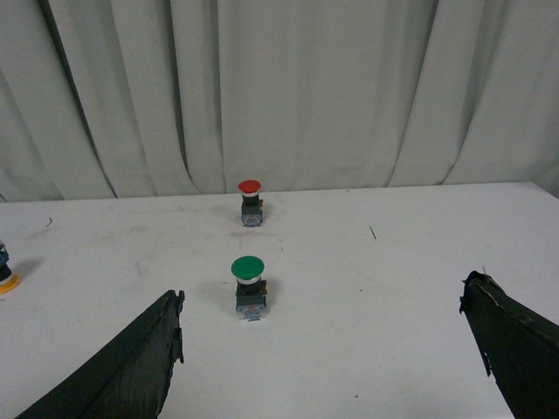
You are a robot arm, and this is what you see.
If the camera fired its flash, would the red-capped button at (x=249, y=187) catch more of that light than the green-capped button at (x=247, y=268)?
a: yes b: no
b
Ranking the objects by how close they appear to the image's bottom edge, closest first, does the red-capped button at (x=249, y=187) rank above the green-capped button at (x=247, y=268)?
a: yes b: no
b
